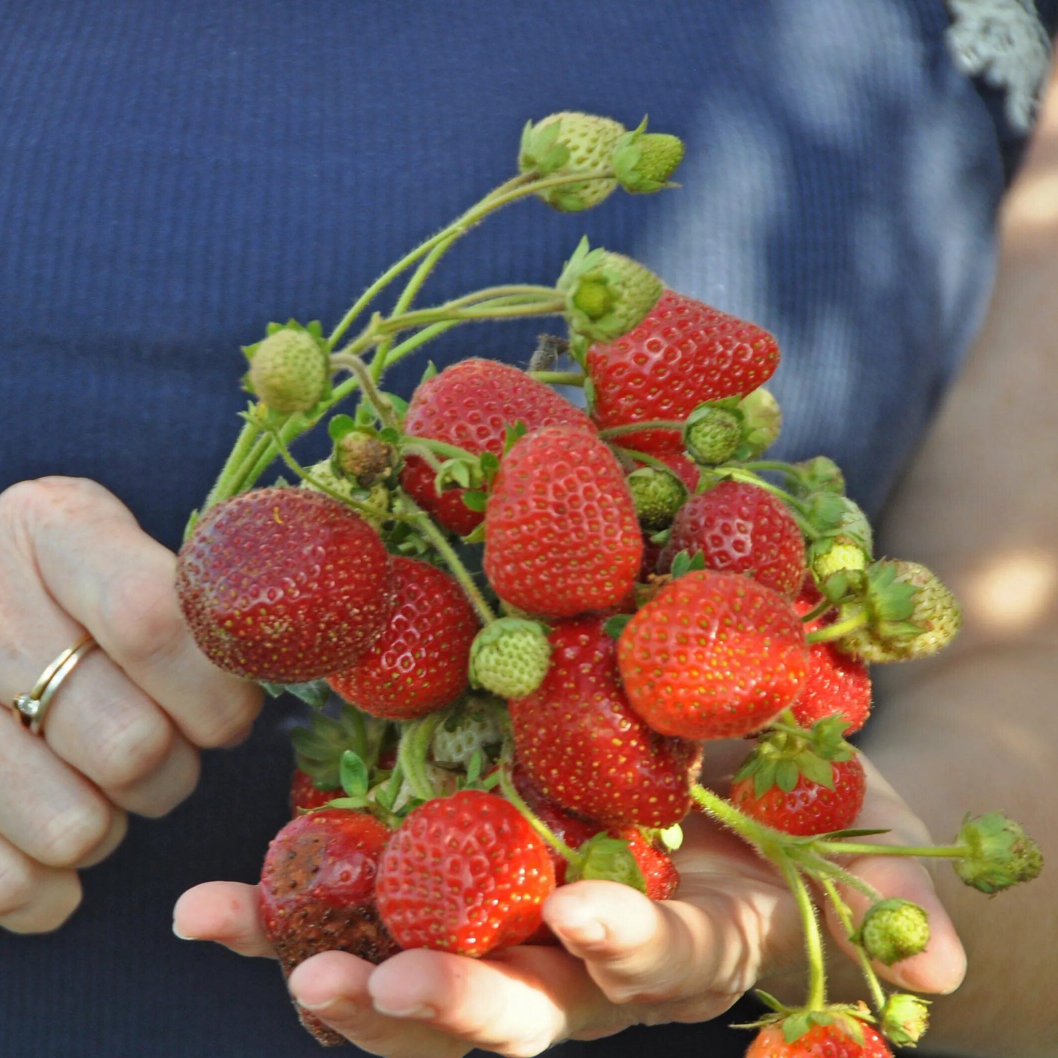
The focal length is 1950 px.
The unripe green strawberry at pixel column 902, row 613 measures 17 mm across.
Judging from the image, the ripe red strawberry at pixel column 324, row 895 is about 36 mm long.
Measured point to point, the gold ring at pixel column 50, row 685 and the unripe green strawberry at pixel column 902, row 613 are 152 mm apart.
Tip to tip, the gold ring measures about 20 mm.
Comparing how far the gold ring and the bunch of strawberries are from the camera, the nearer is the bunch of strawberries.
